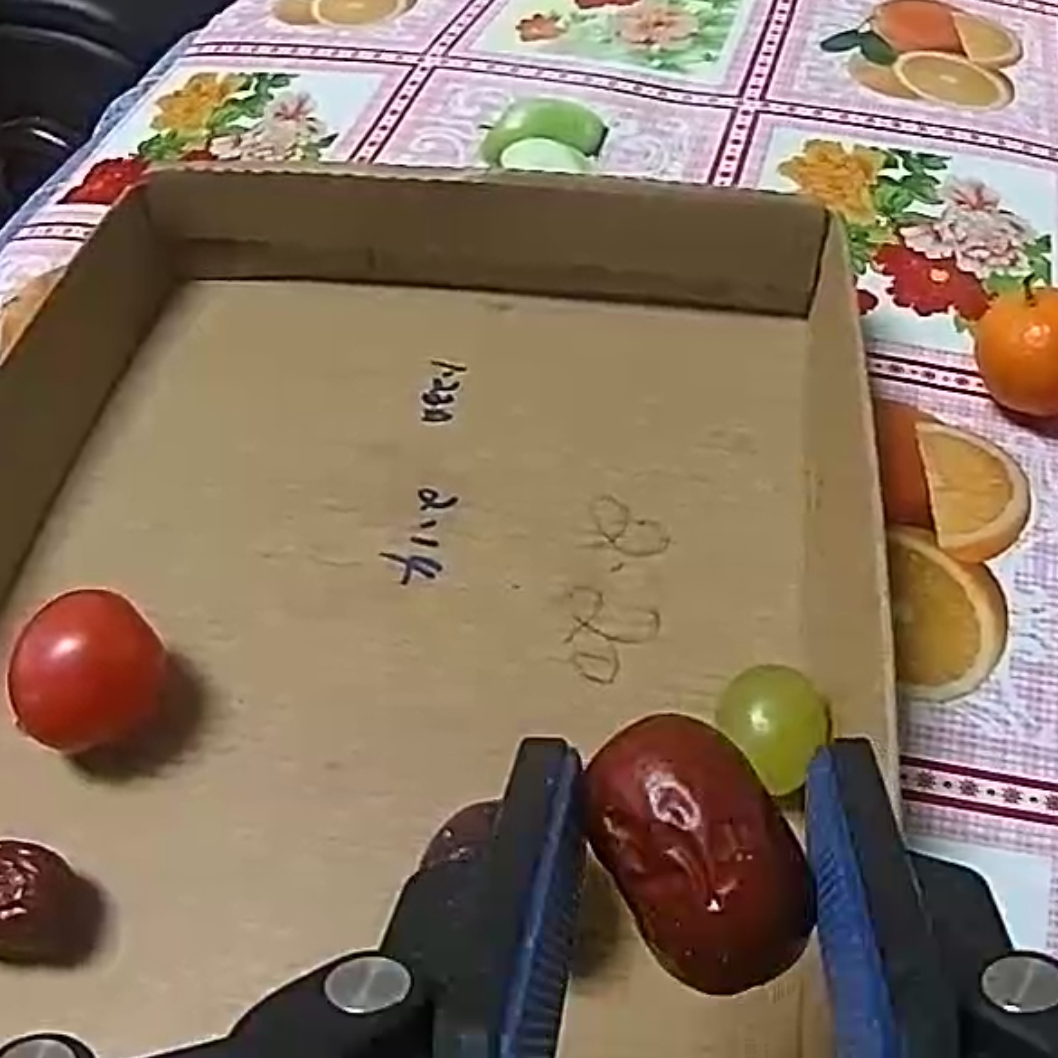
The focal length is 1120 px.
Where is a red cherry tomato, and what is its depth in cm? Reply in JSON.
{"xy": [78, 682], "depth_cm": 19.3}
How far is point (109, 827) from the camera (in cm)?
19.8
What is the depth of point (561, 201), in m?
0.290
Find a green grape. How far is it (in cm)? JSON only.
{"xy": [771, 715], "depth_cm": 20.4}
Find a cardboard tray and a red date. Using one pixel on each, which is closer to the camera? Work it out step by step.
Cardboard tray: pixel (208, 436), depth: about 26.9 cm
Red date: pixel (691, 836), depth: about 11.1 cm
Comparison: 11.1 < 26.9
Closer: red date
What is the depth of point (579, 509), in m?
0.258
